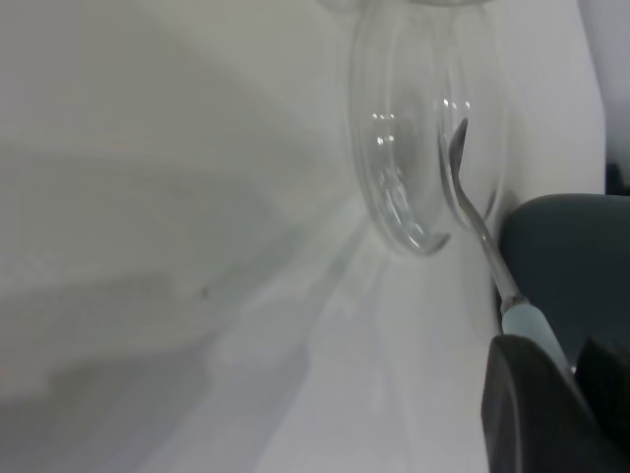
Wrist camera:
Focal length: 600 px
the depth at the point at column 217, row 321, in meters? 0.132m.
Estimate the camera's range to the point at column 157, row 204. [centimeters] 11.6cm.
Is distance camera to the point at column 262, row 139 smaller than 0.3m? Yes.
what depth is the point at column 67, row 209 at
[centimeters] 9.9cm.
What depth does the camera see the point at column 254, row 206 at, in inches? 5.6in.
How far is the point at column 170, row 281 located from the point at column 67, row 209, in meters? 0.027m.
